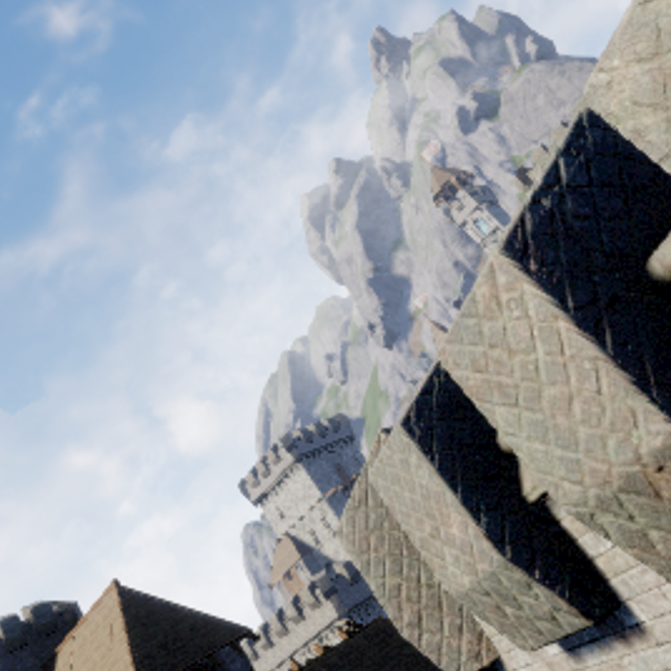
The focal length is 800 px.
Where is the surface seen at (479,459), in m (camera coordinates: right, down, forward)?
(1.02, 0.88, 6.85)

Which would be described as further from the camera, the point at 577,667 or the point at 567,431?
the point at 577,667

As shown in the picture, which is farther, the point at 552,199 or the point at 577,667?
the point at 577,667

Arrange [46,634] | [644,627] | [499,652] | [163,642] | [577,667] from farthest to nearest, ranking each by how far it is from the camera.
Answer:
[46,634]
[163,642]
[499,652]
[577,667]
[644,627]

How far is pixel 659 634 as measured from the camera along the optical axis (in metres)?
6.36

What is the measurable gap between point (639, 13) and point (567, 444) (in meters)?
2.60

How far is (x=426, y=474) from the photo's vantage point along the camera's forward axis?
6.86 metres

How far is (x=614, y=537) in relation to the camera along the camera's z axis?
5.35 metres

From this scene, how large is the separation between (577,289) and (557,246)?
10.5 inches

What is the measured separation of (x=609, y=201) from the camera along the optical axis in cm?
487

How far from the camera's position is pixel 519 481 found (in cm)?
679

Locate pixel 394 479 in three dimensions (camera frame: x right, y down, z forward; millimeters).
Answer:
(413, 1163, 7484)

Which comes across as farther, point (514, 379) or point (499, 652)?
point (499, 652)

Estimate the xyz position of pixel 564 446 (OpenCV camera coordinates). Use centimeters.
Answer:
(121, 56, 508)

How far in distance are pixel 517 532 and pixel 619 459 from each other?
2.07 metres

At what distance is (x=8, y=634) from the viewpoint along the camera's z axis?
4896 cm

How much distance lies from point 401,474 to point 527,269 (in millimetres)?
3130

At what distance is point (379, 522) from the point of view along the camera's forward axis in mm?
9408

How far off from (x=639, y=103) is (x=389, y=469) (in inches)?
182

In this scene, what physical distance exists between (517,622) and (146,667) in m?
35.2

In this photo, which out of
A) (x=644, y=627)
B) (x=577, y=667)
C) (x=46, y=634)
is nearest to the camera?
(x=644, y=627)

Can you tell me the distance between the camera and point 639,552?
17.5ft

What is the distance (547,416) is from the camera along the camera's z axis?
5066 millimetres
